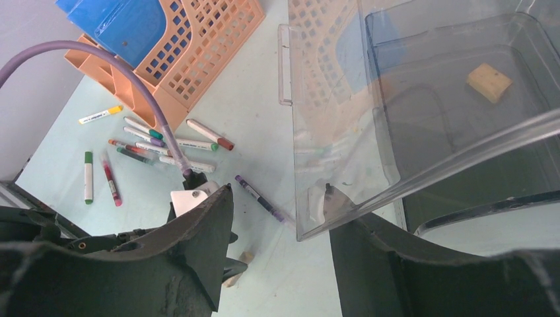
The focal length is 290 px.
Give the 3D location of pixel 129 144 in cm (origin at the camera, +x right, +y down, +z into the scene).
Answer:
(-31.8, -3.0, 59.0)

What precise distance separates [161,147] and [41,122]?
18.43 inches

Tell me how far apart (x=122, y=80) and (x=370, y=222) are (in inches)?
24.98

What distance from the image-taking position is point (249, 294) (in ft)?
1.320

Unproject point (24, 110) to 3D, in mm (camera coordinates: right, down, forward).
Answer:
(-656, -123, 718)

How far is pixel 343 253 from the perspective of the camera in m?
0.110

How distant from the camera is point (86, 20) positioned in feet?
1.787

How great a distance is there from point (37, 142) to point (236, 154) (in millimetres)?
640

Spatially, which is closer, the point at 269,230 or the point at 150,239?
the point at 150,239

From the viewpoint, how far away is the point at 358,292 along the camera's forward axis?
0.294 feet

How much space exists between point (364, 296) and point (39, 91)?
0.949m

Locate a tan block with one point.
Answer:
(489,82)

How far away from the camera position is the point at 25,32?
67.6 centimetres

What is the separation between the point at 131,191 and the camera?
544mm

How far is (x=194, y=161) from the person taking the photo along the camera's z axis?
1.703 feet

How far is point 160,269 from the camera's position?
60mm

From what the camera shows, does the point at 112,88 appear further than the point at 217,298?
Yes

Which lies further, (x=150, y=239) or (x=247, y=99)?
(x=247, y=99)
